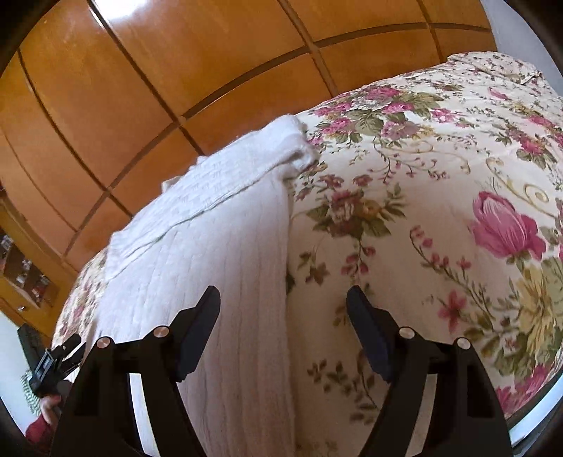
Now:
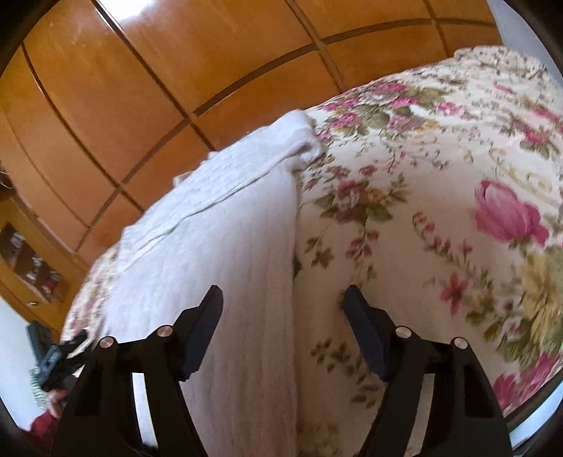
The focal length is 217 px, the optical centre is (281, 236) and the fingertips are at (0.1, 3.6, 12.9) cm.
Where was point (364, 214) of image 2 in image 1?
[360, 228]
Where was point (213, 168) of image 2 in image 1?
[202, 173]
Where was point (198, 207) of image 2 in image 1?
[186, 215]
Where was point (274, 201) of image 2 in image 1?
[265, 211]
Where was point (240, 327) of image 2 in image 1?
[232, 338]
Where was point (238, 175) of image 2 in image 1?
[227, 183]
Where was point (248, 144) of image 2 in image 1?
[238, 149]
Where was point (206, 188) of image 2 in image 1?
[194, 195]
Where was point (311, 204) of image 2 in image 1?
[303, 215]
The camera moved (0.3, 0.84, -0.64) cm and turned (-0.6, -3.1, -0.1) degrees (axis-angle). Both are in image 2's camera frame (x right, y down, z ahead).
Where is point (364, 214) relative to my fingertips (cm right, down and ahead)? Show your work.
Same point in image 1: (360, 228)
Lens distortion: small
With the camera's turn undone = (360, 228) rotated by (0.6, 3.1, 0.1) degrees = (374, 226)
Parallax in y = 226 - 214 = 12 px
Pixels from centre = 226 - 236 = -10 px
Depth = (focal length · move down - pixels from centre · move ahead) / parallax = (217 · 0.84 - (-10) · (-0.64)) / 12 = (182.28 - 6.4) / 12 = 175.88 / 12 = 14.7 cm
Right of the camera ≈ 6.0 cm
Down from the camera ≈ -1.5 cm
From the fingertips = (right, down, depth) - fingertips = (6.0, -1.5, 14.7) - (0.1, 3.6, 12.9) = (5.9, -5.1, 1.8) cm
Between the fingers? no
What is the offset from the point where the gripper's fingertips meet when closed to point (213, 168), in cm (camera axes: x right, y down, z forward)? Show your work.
Same point in image 1: (202, 173)
Lens distortion: small
With the camera's turn undone = (202, 173) rotated by (0.6, 3.1, 0.1) degrees = (215, 172)
Parallax in y = 172 - 168 = 4 px, too small to triangulate
Depth ≈ 32.1 cm
Right of the camera ≈ -10.9 cm
Down from the camera ≈ -10.8 cm
From the fingertips = (right, down, depth) - fingertips = (-10.9, -10.8, 32.1) - (0.1, 3.6, 12.9) = (-11.0, -14.4, 19.2) cm
Between the fingers? no
